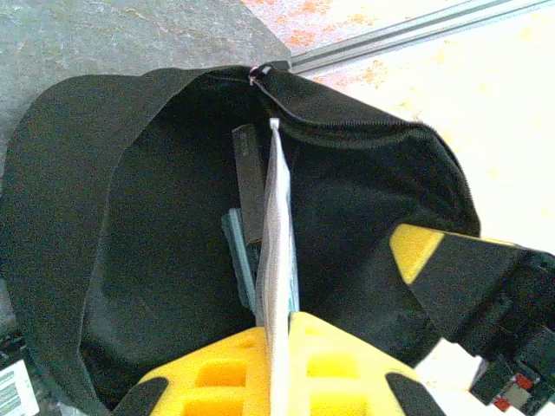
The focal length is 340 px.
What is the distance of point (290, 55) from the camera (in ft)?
2.261

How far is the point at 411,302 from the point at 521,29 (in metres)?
0.573

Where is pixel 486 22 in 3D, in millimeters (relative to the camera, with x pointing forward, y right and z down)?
(555, 351, -307)

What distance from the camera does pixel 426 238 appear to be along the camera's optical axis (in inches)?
7.42

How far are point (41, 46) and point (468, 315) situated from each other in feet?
1.121

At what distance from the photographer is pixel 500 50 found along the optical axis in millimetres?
553

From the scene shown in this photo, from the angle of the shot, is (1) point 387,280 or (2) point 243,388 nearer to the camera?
(2) point 243,388

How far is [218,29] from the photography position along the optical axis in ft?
1.551

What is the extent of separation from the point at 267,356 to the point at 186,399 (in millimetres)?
18

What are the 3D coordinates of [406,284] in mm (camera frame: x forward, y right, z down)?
(208, 82, 47)

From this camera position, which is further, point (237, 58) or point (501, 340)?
point (237, 58)

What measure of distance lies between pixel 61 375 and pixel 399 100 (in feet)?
2.078

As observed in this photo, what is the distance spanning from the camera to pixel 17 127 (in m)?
0.226

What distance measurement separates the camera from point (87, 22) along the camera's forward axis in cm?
29.5

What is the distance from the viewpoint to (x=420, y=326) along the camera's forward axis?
0.667 feet

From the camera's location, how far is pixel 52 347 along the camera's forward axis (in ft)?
0.576

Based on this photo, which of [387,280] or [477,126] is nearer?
[387,280]
